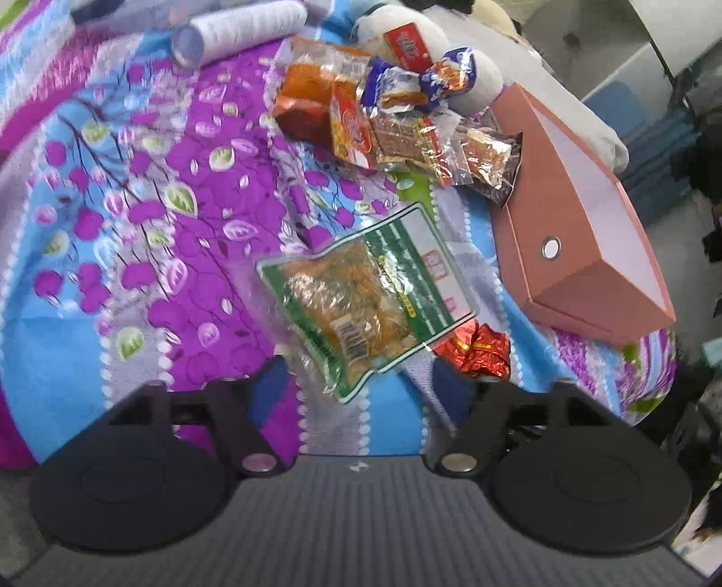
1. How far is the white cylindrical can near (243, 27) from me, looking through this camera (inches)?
10.9 inches.
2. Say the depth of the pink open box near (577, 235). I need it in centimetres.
26.7 centimetres.
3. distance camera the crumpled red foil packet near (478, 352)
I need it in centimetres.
26.4 centimetres.
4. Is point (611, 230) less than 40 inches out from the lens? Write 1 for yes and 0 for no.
1
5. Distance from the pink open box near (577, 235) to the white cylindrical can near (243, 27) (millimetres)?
408 millimetres.
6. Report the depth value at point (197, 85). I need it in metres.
0.258 metres.
